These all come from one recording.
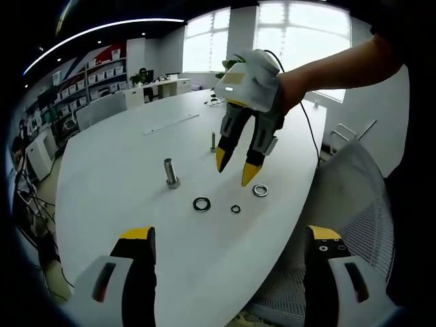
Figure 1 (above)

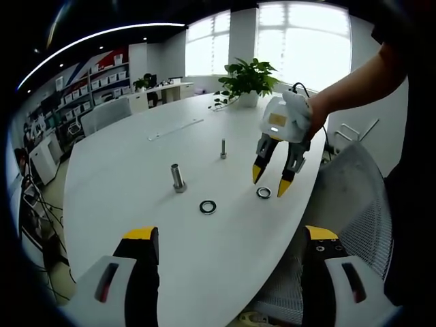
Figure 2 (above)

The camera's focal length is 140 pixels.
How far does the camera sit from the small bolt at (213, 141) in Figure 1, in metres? 0.41m.
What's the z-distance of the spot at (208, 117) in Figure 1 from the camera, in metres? 0.67m.
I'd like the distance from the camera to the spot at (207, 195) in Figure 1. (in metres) 0.29m.
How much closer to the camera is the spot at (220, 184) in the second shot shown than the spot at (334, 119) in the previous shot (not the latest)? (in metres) 1.44m.
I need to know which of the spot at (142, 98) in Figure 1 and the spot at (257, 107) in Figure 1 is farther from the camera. The spot at (142, 98) in Figure 1.
